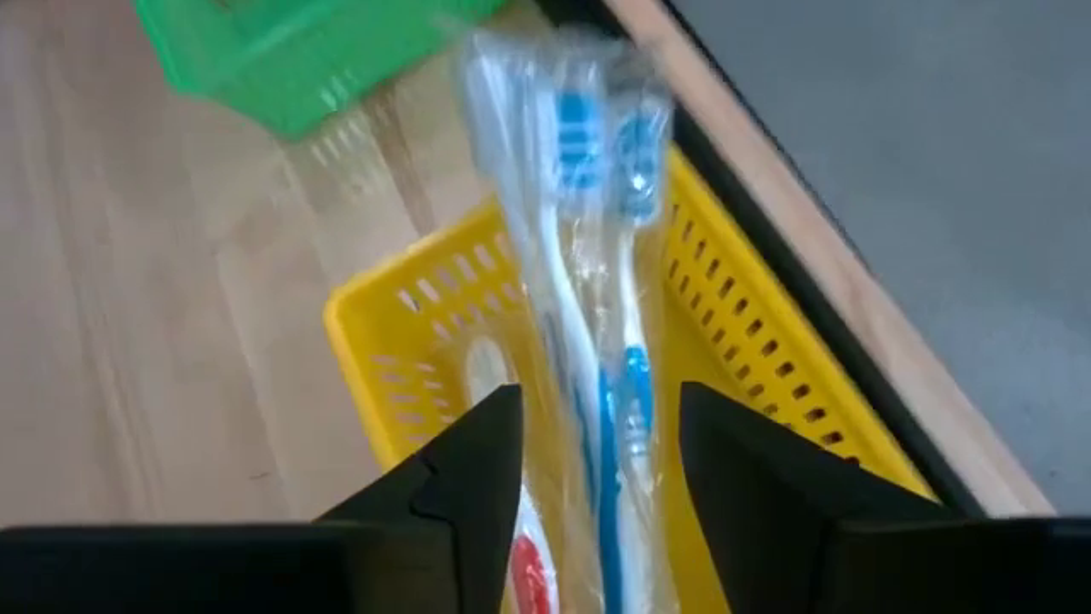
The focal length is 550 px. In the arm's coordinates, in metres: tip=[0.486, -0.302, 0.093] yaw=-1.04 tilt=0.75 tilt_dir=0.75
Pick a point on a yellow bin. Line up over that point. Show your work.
Yellow bin: pixel (744, 347)
Going straight down, the gripper lands at: (624, 432)
Offset right in the image: about 0.035 m
Offset up in the image: about 0.027 m
Image right, in the arm's axes = (cos(yaw), sin(yaw)) = (cos(-1.04), sin(-1.04)) = (0.506, -0.862)
Image up, in the arm's axes = (-sin(yaw), cos(yaw)) = (0.862, 0.506)
Move = offset right * image right + offset up * image up = 0.035 * (0.506, -0.862) + 0.027 * (0.862, 0.506) = (0.041, -0.017) m
Goal = tip + move = (0.486, -0.302) + (0.041, -0.017) = (0.527, -0.319) m
Length of the move = sqrt(0.041^2 + (-0.017)^2) = 0.044 m
Lined up before moving (within 0.02 m)? 0.044 >= 0.02, so no
